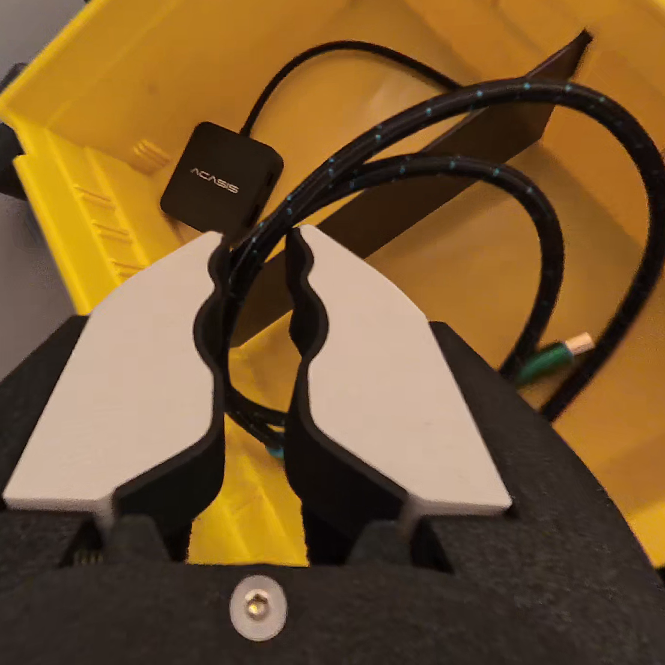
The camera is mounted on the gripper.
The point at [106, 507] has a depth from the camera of sixty-two millimetres.
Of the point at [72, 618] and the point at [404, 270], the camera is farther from the point at [404, 270].
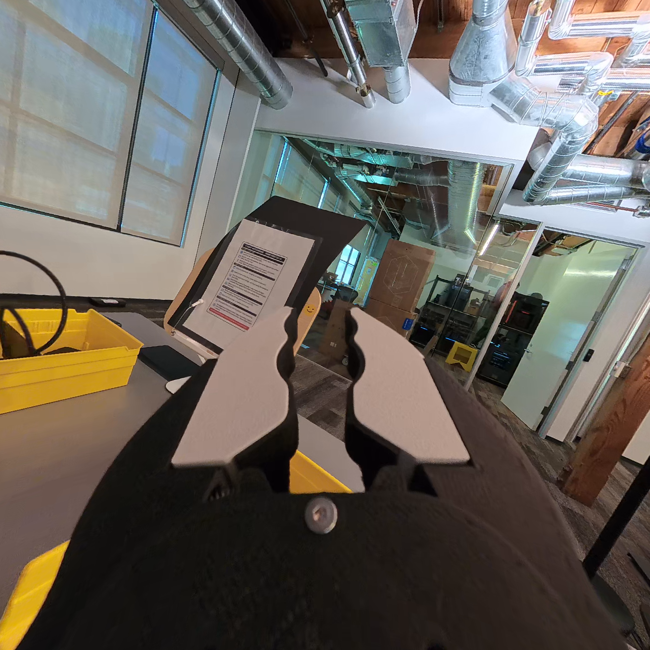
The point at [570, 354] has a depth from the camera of three thousand three hundred eleven millimetres.
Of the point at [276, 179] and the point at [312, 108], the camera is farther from the point at [276, 179].
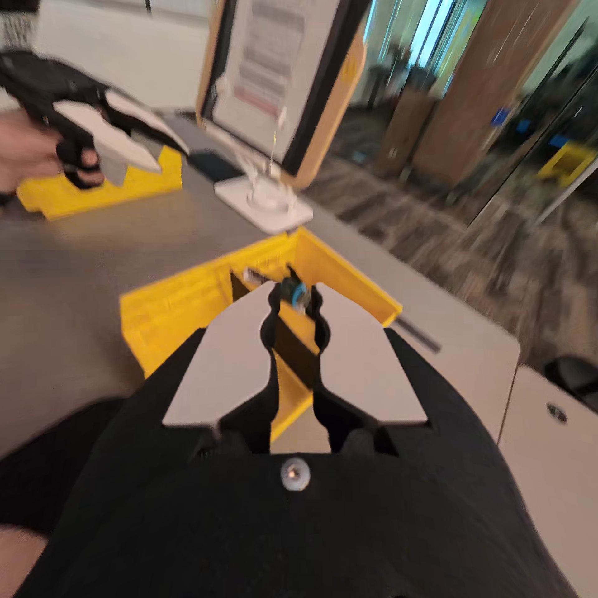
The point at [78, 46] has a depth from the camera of two thousand forty-five millimetres.
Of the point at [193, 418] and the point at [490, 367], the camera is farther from the point at [490, 367].
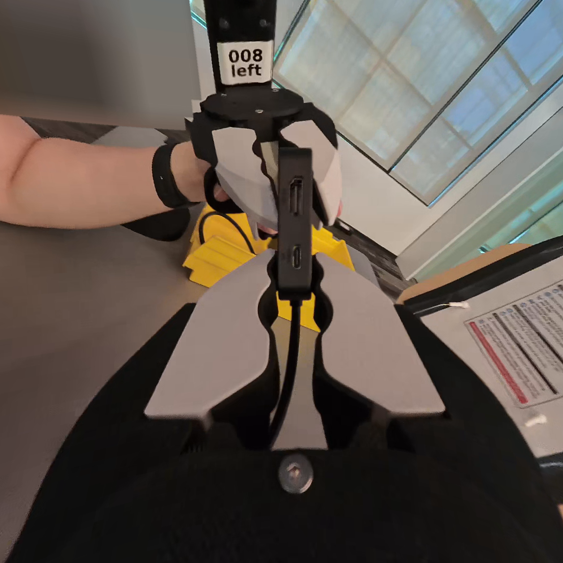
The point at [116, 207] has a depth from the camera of three hundred twenty-six millimetres.
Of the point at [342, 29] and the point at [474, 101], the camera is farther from the point at [474, 101].
